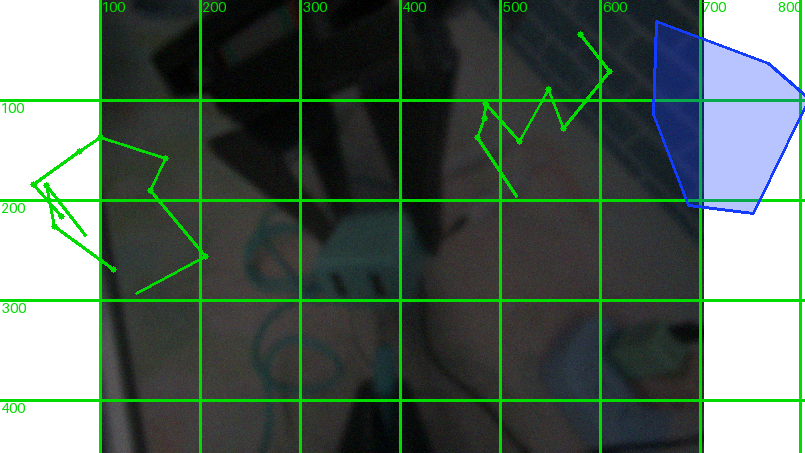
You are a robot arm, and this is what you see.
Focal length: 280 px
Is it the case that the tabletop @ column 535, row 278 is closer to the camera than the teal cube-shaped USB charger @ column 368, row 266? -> No
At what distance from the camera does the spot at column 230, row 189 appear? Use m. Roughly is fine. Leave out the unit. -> 0.25
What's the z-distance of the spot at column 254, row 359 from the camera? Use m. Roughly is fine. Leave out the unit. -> 0.19
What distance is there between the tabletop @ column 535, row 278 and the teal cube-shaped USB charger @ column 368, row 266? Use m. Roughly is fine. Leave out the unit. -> 0.28
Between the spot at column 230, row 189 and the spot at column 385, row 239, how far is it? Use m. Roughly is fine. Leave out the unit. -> 0.21
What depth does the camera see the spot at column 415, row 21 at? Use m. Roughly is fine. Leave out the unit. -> 0.07
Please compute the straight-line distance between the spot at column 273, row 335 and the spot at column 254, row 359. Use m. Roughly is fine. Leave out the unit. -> 0.02
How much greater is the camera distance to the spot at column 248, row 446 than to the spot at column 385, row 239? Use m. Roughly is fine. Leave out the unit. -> 0.06
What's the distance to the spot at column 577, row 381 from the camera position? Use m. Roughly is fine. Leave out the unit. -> 0.25
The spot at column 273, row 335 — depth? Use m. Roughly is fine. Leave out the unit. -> 0.20
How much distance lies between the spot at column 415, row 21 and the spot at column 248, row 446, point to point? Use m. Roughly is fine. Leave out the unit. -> 0.23
